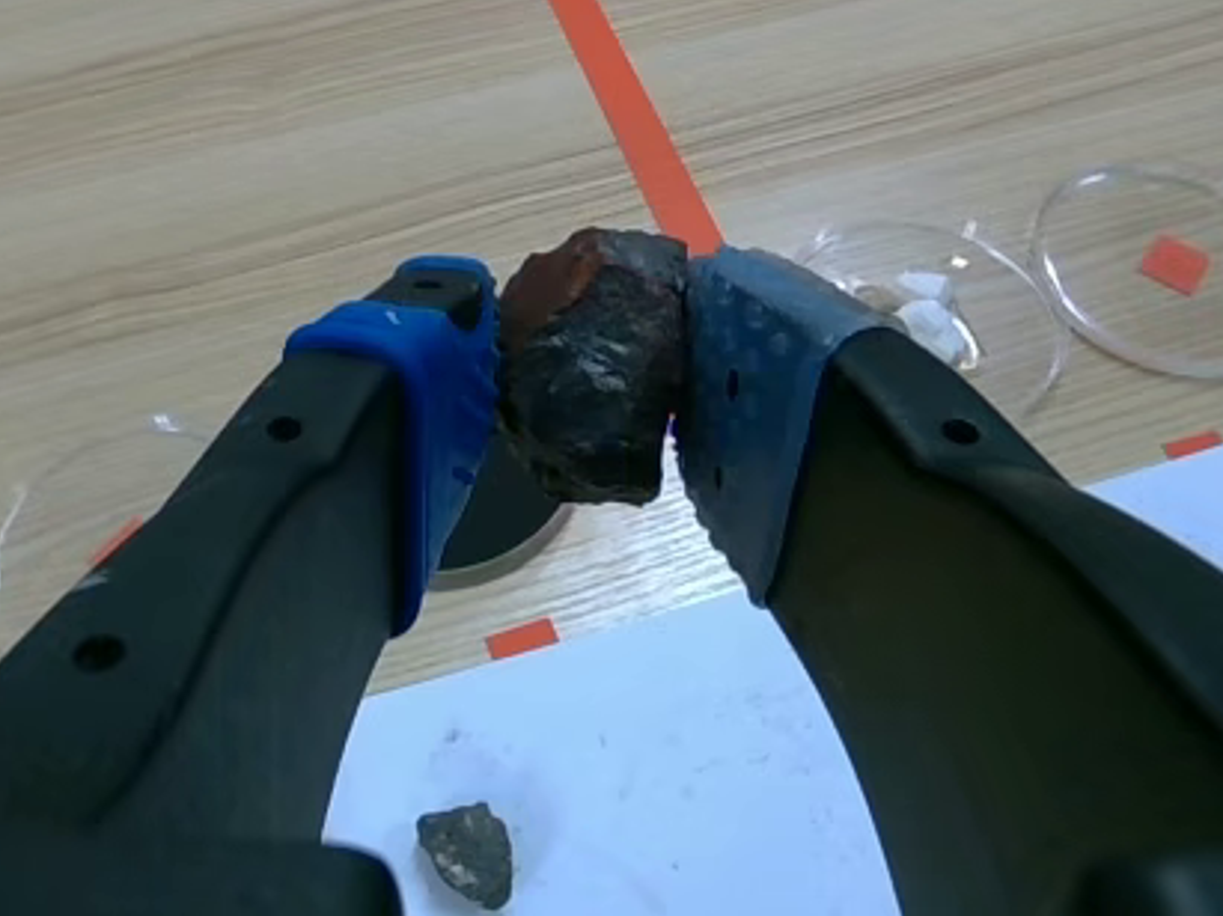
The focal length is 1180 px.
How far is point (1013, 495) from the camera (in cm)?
9.2
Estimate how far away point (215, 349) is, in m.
0.409
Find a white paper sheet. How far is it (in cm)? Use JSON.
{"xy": [659, 759], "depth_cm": 31.2}
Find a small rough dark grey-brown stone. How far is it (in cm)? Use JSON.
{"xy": [465, 843], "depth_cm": 28.6}
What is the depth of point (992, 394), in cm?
37.5
